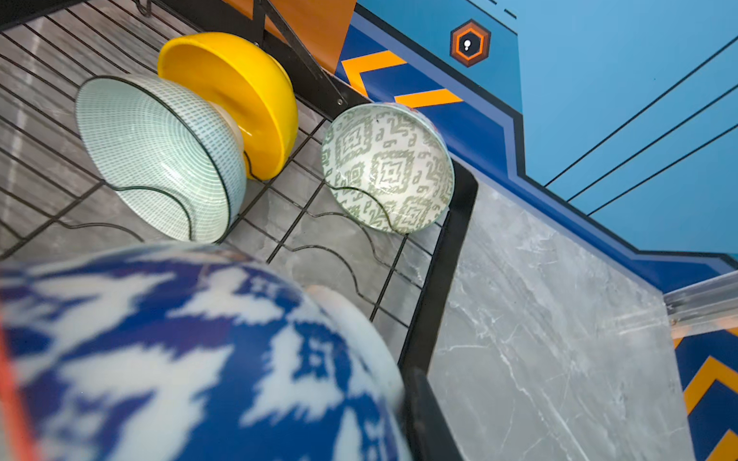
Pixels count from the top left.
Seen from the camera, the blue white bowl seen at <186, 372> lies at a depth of 45 mm.
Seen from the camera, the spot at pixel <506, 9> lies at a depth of 304 mm.
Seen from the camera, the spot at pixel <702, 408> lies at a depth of 415 mm.
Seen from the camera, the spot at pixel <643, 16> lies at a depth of 268 mm.
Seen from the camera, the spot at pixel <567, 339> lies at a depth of 354 mm.
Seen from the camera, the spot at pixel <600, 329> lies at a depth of 376 mm.
